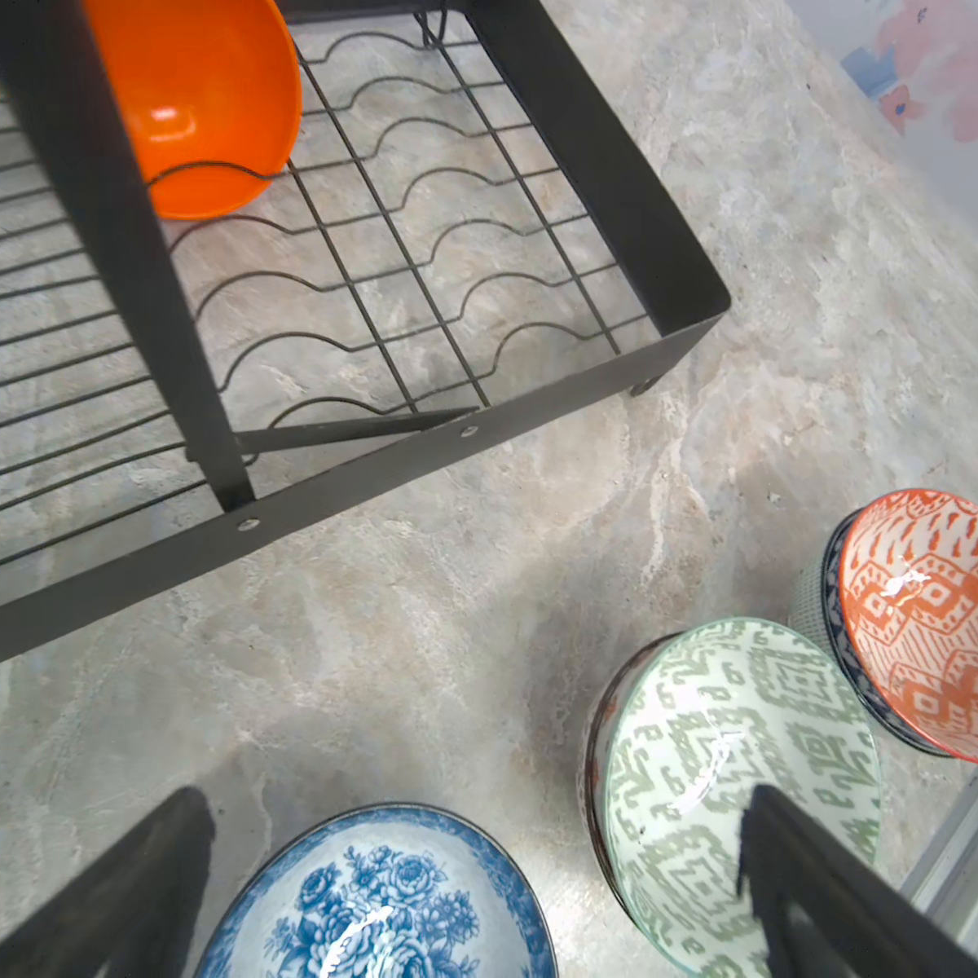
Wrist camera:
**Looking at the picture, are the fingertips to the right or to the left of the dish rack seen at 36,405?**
right

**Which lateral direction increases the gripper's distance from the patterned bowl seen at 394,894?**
right

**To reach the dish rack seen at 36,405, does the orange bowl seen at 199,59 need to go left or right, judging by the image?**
left

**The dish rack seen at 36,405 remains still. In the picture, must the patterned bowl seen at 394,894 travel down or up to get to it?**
up

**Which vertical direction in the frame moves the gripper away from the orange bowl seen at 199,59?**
down

